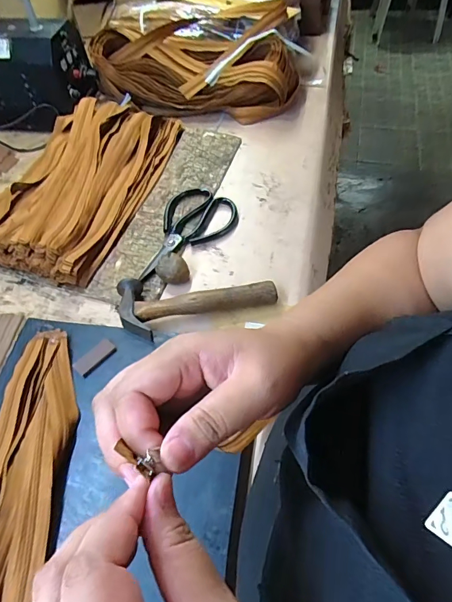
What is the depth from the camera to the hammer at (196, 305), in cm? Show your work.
Edges: (120, 300), (277, 302)
Real size across the line of sight ~ 20.4 cm
Apparent size = sqrt((277 - 120)**2 + (302 - 300)**2) = 157 px
Focal length ~ 410 px
Distance from the camera = focal length * real size / apparent size = 410 * 20.4 / 157 = 53.3 cm
